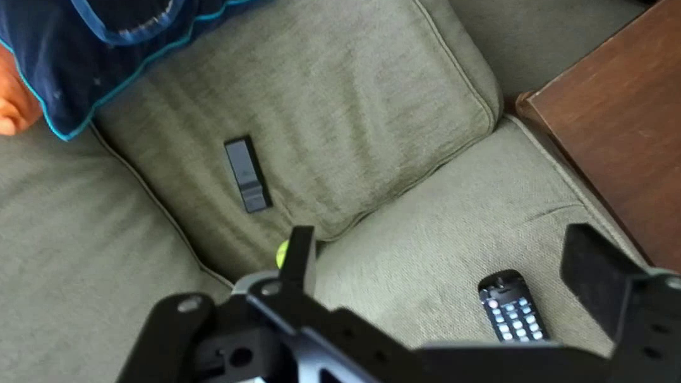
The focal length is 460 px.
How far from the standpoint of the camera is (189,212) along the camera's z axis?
82.9 cm

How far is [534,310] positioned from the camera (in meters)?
0.463

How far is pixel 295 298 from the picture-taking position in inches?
4.43

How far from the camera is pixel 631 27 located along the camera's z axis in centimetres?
52.9

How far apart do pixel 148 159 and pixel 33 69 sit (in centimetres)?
32.0

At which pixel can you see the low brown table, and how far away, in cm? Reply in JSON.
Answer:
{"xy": [673, 114], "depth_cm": 54.3}

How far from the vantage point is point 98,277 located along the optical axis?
0.650 metres

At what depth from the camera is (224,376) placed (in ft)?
0.377

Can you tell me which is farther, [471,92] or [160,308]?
[471,92]

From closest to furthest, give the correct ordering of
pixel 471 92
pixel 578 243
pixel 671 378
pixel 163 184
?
pixel 671 378 < pixel 578 243 < pixel 471 92 < pixel 163 184

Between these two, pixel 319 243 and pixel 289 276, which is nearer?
pixel 289 276

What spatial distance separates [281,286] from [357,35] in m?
0.654

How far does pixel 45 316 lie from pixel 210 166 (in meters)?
0.323

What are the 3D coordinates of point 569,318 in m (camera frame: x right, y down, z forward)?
(0.240, 0.134, 0.483)

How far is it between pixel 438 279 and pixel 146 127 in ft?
1.840

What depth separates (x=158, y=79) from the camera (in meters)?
0.780

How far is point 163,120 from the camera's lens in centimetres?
79.7

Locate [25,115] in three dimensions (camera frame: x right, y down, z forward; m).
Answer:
(-0.397, -0.096, 0.596)
